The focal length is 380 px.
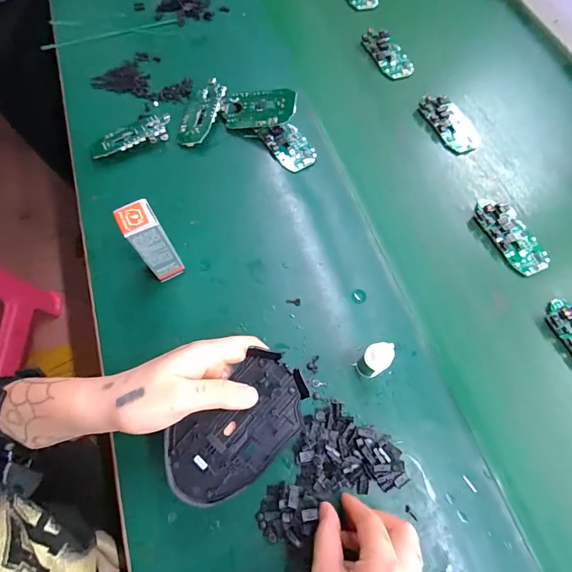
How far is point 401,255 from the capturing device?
0.413 meters

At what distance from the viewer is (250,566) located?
296mm

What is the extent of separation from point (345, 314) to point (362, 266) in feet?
0.192

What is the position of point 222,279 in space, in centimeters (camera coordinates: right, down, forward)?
(-6.6, -0.7, 39.5)

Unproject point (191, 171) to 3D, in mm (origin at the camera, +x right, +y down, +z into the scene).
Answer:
(-112, -136, 454)

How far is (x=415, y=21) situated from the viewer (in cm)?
73.2

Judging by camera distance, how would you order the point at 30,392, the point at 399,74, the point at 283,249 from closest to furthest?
the point at 30,392 → the point at 283,249 → the point at 399,74

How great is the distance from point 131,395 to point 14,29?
633mm

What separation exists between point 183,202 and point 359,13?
0.421 metres

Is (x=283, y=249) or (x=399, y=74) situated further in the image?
(x=399, y=74)

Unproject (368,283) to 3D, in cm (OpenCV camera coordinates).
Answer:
(8.5, -0.3, 39.2)

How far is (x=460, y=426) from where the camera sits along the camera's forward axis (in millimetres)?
342

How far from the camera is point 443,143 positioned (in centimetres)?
48.4

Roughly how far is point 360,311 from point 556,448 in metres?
0.208

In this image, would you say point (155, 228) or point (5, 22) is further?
point (5, 22)

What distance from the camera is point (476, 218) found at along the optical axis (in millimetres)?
430

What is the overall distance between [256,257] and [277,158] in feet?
0.438

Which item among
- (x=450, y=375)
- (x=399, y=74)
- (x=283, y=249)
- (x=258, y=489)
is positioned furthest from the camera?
(x=399, y=74)

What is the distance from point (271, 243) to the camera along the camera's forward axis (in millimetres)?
407

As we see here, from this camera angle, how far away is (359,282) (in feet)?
1.289

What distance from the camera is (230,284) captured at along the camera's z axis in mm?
392

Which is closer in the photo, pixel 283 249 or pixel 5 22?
pixel 283 249

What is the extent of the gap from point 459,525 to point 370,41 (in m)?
0.595
